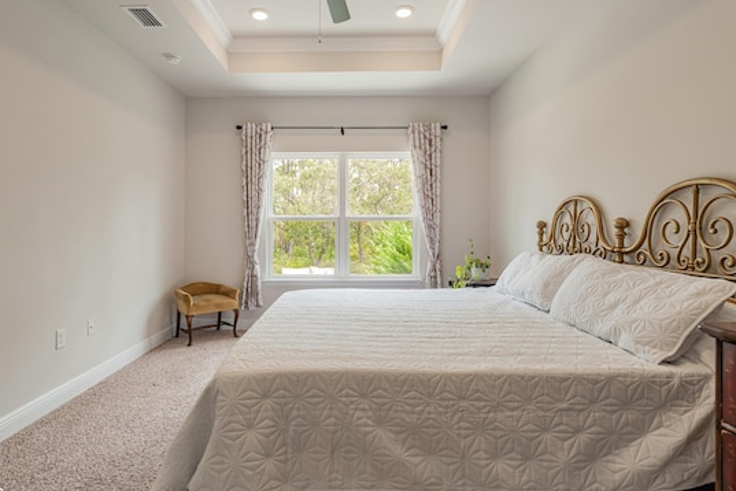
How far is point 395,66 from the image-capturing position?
365cm

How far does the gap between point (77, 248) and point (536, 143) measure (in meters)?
3.61

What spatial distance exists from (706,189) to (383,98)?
3.19m

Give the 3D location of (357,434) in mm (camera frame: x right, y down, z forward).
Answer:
(-40, 615, 1331)

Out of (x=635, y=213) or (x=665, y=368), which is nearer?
(x=665, y=368)

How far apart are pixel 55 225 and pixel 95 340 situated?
944mm

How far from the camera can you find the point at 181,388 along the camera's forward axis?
281cm

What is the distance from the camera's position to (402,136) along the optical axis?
442 cm

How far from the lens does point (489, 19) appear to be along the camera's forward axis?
280 centimetres

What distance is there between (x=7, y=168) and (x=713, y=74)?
3.46 meters

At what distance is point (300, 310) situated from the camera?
2.24m

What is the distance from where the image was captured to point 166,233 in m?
3.92

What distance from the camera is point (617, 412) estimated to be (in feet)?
4.48

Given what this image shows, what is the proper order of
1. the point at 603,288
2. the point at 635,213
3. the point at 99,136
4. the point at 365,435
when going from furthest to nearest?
the point at 99,136 → the point at 635,213 → the point at 603,288 → the point at 365,435

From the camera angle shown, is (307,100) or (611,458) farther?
(307,100)

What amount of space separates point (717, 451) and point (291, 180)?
4004mm

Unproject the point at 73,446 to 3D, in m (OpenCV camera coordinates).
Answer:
(-1.55, 1.05, 2.03)

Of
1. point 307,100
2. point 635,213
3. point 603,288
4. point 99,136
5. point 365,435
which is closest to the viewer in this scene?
point 365,435

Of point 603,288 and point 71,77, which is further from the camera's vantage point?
point 71,77

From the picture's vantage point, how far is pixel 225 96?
4264 millimetres

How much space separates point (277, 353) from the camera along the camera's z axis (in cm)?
150

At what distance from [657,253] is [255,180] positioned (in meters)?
3.53

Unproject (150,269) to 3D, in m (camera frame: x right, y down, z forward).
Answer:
(-2.05, 0.22, 3.62)
